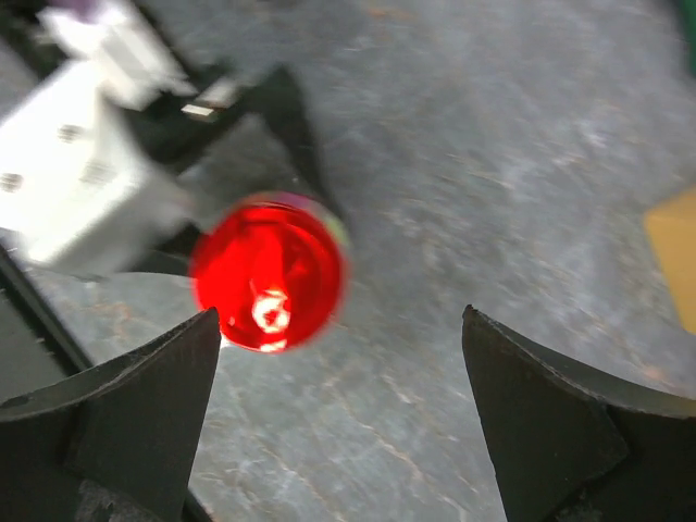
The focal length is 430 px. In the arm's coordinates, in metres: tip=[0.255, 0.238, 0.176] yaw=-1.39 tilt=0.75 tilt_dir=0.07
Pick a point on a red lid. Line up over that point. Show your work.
Red lid: pixel (269, 266)
Going straight down, the gripper lands at: (334, 303)
Gap right in the picture: about -0.027 m
Gap up in the picture: about 0.016 m
Picture right, in the arm's axes = (cos(yaw), sin(yaw)) = (cos(-1.39), sin(-1.39)) = (0.180, -0.984)
Picture up, in the arm's axes = (-sin(yaw), cos(yaw)) = (0.984, 0.180)
Move = gap right * picture right + gap up * picture up = -0.027 * (0.180, -0.984) + 0.016 * (0.984, 0.180) = (0.011, 0.029) m
New position = tip + move = (0.255, 0.238) + (0.011, 0.029) = (0.266, 0.267) m
Length of the move = sqrt(0.011^2 + 0.029^2) = 0.031 m
Lined up to begin with (within 0.02 m)? 0.031 >= 0.02, so no
